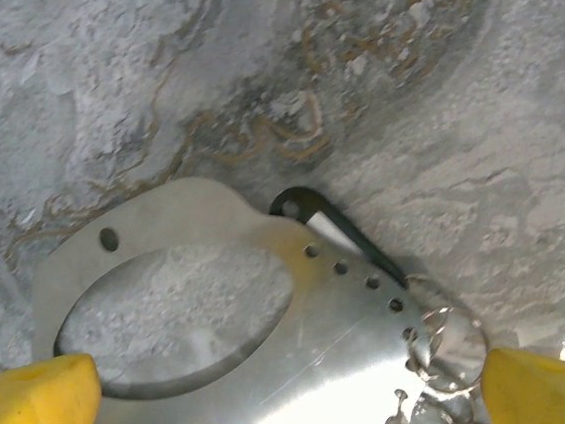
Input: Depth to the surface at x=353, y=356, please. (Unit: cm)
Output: 12.0 cm.
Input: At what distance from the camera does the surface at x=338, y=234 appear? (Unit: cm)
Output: 11.9 cm.
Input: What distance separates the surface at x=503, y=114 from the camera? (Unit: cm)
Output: 10.2 cm.
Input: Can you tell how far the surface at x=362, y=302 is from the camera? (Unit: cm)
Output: 11.8 cm.
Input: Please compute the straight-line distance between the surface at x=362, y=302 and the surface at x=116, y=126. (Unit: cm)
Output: 10.5 cm.
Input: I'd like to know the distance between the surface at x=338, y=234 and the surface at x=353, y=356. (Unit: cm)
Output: 3.8 cm.
